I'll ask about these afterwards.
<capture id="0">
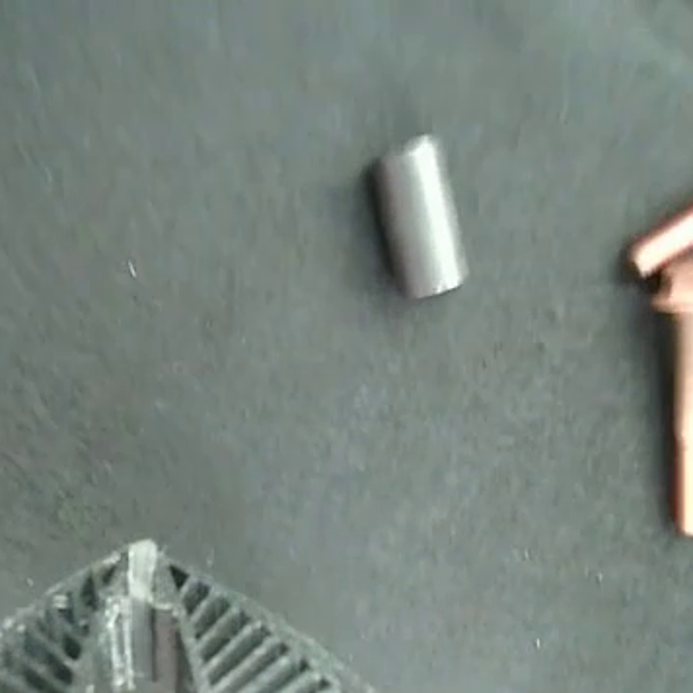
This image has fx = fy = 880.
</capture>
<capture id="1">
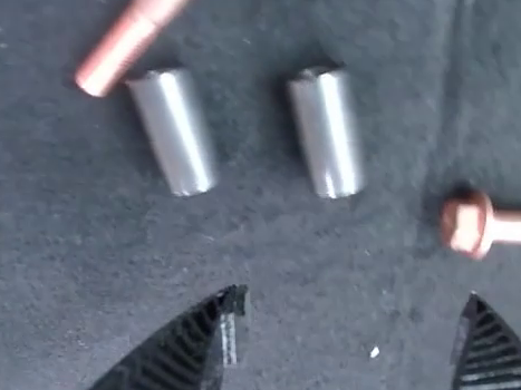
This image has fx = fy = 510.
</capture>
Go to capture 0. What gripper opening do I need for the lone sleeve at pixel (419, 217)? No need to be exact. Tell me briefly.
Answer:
The lone sleeve at pixel (419, 217): about 2 centimeters.
